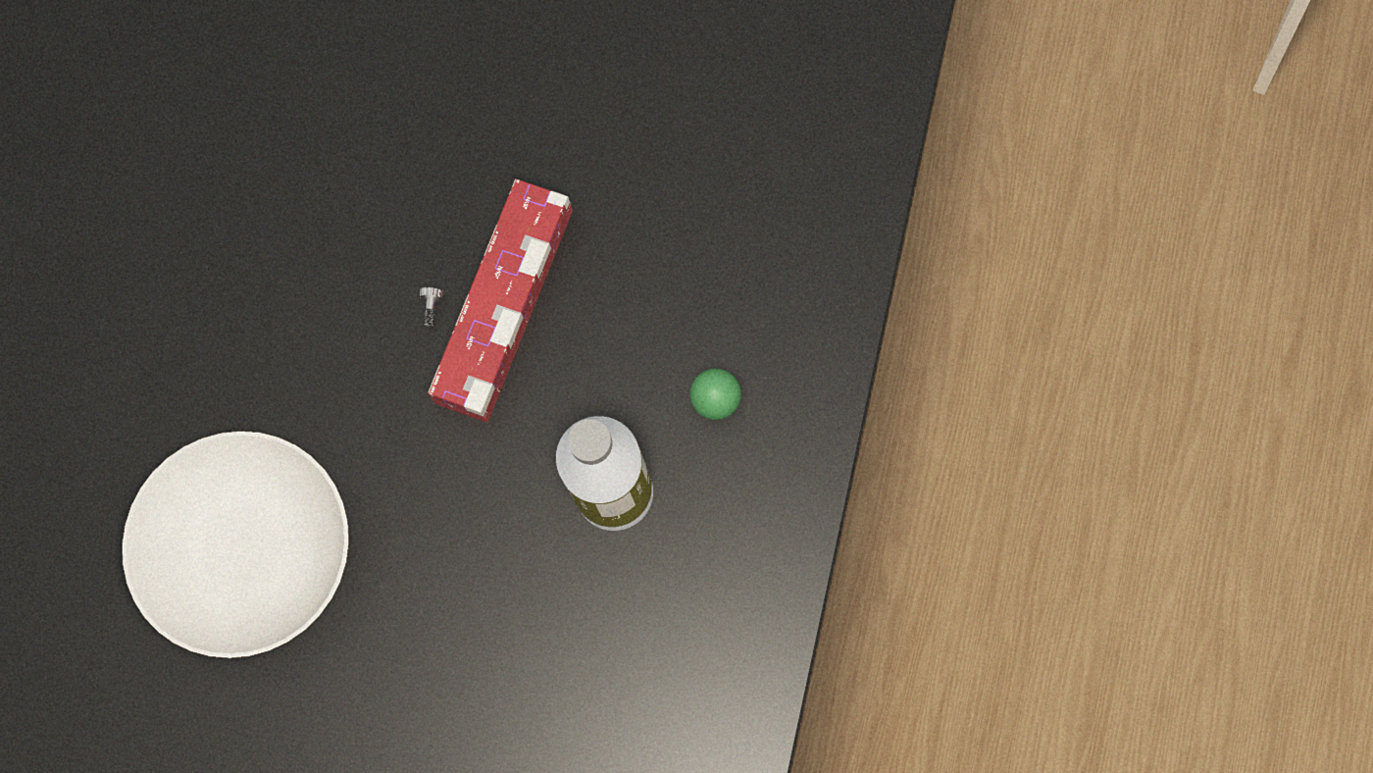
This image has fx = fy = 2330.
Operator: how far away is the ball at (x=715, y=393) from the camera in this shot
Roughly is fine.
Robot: 6 feet
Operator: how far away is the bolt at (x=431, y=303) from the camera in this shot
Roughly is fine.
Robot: 6 feet
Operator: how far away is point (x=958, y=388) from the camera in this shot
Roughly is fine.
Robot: 8 feet
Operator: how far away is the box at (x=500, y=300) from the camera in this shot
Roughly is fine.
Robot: 6 feet
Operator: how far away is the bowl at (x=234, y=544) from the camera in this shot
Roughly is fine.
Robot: 6 feet
